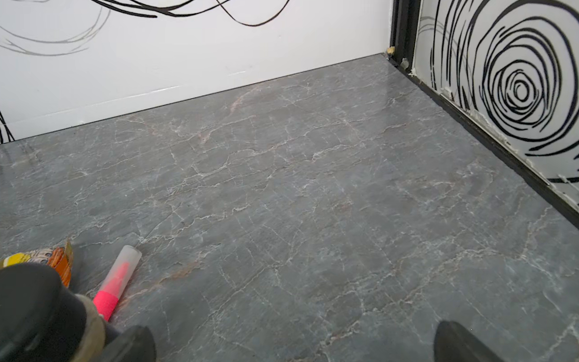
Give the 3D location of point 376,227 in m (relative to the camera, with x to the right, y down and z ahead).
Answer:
(0.068, 0.034, 0.235)

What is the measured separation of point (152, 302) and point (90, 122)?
0.365 meters

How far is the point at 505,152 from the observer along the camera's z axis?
0.333 m

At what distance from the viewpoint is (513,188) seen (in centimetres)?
24.0

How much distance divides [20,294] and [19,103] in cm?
46.5

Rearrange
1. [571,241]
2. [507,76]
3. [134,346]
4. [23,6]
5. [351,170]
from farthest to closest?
1. [23,6]
2. [507,76]
3. [351,170]
4. [571,241]
5. [134,346]

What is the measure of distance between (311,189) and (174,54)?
304mm

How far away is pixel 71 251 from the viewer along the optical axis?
0.807 ft

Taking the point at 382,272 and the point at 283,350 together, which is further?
the point at 382,272

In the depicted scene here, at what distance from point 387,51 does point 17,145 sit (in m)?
0.551

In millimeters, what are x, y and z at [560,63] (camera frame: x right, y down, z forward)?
(238, -97, 255)

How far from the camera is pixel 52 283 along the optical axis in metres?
0.114

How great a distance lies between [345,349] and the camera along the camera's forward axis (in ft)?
0.594

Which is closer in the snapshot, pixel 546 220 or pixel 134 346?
pixel 134 346

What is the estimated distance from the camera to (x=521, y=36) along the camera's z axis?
0.935 feet

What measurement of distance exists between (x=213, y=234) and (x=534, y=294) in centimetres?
22.6

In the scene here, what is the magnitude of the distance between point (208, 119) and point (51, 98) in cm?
25.4

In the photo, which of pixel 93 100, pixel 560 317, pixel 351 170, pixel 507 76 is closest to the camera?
pixel 560 317

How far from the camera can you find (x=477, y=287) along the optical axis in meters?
0.194

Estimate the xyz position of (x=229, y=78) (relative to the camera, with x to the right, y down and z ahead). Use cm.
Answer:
(-9.3, -15.1, 46.4)

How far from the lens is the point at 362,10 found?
43.9cm

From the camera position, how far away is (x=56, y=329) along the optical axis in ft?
0.363
